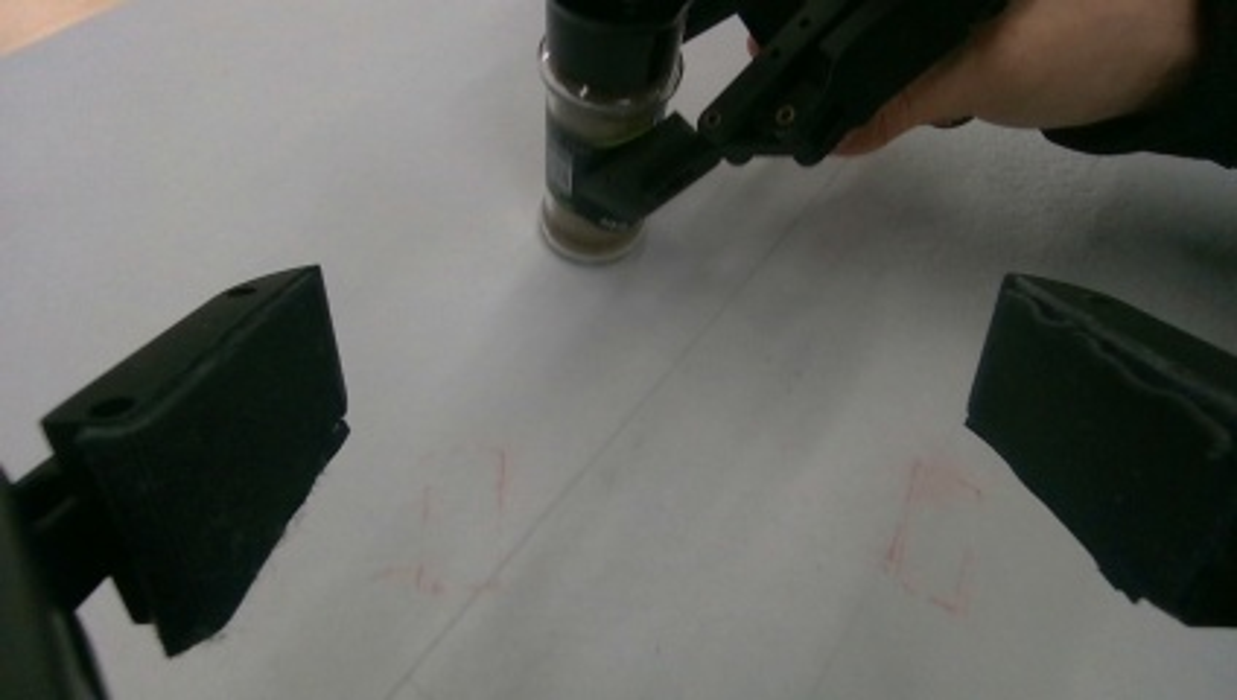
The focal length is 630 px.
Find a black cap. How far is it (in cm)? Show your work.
Pixel: (611, 36)
Opposite edges: (549, 46), (678, 46)
Apparent size = 678 − 549 = 129 px
Actual size ≈ 3.4 cm
Depth = focal length × actual size / apparent size = 630 × 3.4 / 129 = 16.6 cm
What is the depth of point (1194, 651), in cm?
19.5
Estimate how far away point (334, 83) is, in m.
0.27
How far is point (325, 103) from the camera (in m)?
0.27
